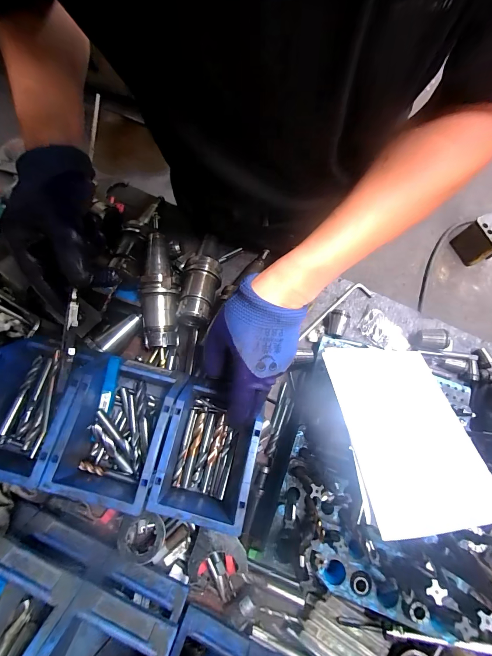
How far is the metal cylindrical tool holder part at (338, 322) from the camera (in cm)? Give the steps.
Opposite edges: (337, 308), (337, 339)
Physical size ≈ 4.8 cm
Size in pixels = 339 - 308 = 31 px
Focal length ≈ 290 px
Depth = focal length · physical size / size in pixels = 290 · 4.8 / 31 = 44.9 cm
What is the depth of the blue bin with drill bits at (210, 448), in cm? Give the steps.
Opposite edges: (205, 386), (167, 517)
Physical size ≈ 16.7 cm
Size in pixels = √((205 - 167)² + (517 - 386)²) = 136 px
Depth = focal length · physical size / size in pixels = 290 · 16.7 / 136 = 35.6 cm
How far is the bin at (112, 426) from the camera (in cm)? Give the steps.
Opposite edges: (132, 362), (92, 505)
Physical size ≈ 17.5 cm
Size in pixels = √((132 - 92)² + (505 - 362)²) = 148 px
Depth = focal length · physical size / size in pixels = 290 · 17.5 / 148 = 34.3 cm
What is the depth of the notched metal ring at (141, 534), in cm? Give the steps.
Opposite edges: (144, 511), (144, 564)
Physical size ≈ 6.6 cm
Size in pixels = 564 - 511 = 53 px
Depth = focal length · physical size / size in pixels = 290 · 6.6 / 53 = 36.1 cm
